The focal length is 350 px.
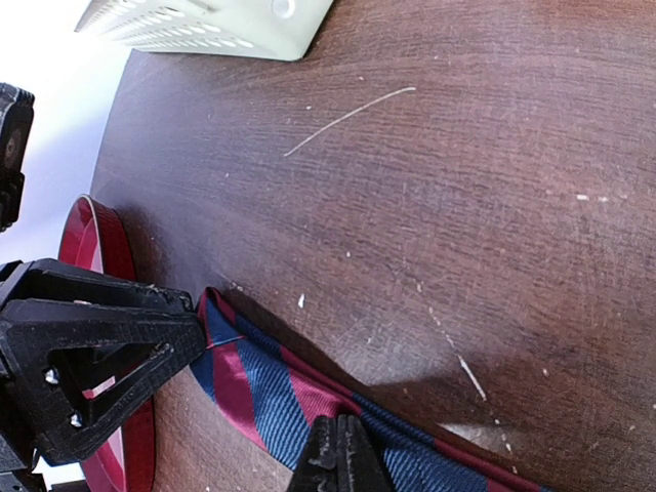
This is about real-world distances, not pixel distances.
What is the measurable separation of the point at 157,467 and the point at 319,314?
186 millimetres

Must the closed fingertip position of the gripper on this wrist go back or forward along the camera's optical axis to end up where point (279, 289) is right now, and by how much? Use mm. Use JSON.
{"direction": "forward", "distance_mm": 30}

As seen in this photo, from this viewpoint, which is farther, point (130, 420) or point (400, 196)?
point (130, 420)

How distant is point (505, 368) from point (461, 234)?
0.116 ft

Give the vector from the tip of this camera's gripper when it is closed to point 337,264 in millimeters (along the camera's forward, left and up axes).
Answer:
(15, 0, 48)

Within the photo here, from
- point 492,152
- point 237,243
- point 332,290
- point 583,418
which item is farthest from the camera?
point 237,243

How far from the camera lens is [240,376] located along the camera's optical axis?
0.118 m

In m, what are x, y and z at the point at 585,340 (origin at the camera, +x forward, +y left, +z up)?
(0.062, -0.057, -0.022)

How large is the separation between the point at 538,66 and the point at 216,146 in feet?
0.462

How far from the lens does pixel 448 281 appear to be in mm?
85

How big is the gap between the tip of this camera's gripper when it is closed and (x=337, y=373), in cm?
1.8

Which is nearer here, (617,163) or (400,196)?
(617,163)

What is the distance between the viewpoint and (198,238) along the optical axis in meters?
0.160

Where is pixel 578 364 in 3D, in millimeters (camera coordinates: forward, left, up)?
(62, -56, -27)

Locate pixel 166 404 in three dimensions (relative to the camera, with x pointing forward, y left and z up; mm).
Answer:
(171, 96, -93)

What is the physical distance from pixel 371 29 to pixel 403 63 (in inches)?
0.91

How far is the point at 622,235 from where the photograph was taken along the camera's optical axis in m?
0.059

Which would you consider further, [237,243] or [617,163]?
[237,243]

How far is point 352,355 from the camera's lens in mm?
100

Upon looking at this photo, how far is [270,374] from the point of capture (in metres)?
0.109

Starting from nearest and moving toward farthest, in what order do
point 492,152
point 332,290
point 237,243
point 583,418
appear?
point 583,418 < point 492,152 < point 332,290 < point 237,243

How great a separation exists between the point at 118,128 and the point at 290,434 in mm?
327

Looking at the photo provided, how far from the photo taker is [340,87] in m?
0.114

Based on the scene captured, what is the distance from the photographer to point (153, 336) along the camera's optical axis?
0.400 feet

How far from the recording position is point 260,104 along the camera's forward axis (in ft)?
0.463

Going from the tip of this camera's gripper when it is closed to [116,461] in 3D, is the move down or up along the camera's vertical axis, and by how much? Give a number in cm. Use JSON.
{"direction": "down", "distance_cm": 15.6}

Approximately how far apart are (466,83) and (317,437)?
0.102 metres
